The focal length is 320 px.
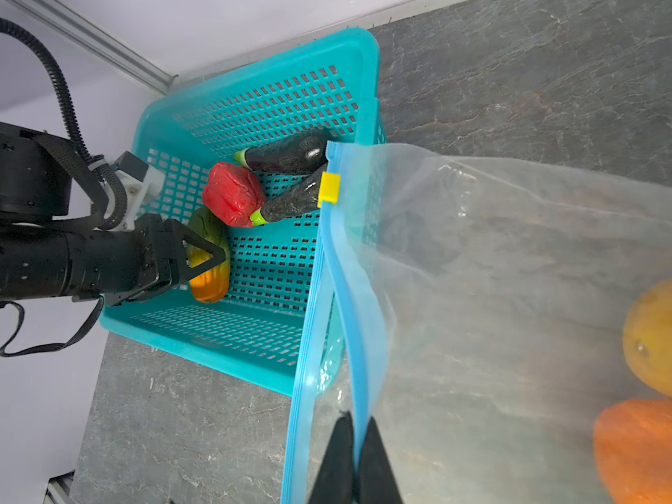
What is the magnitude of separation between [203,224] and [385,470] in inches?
16.32

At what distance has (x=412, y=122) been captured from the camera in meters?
0.33

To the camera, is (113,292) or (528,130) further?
(113,292)

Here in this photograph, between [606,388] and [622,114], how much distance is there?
18.6 centimetres

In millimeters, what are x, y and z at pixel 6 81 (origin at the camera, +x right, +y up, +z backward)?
(-495, 241, -514)

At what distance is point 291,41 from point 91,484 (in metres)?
0.72

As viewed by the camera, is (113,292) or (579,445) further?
(113,292)

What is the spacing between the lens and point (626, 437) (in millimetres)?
170

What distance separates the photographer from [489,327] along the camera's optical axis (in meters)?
0.26

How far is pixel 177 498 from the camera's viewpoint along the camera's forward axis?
0.42 metres

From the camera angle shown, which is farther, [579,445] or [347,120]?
[347,120]

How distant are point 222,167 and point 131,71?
0.40 m

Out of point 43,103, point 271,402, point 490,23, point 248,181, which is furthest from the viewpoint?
point 43,103

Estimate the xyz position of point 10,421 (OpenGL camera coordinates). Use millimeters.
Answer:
(-528, -258, -559)

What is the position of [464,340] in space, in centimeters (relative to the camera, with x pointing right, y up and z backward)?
(10.8, -6.9, -26.4)

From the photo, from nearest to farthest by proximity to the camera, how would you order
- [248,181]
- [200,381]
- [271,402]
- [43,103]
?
1. [271,402]
2. [248,181]
3. [200,381]
4. [43,103]

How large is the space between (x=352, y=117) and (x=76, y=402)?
27.31 inches

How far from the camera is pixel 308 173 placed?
368mm

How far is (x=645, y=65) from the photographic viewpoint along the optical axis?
22.7 cm

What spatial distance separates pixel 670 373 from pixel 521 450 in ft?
0.35

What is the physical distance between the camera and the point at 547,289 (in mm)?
236

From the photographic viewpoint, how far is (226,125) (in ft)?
1.32

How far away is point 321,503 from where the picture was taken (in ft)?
0.21
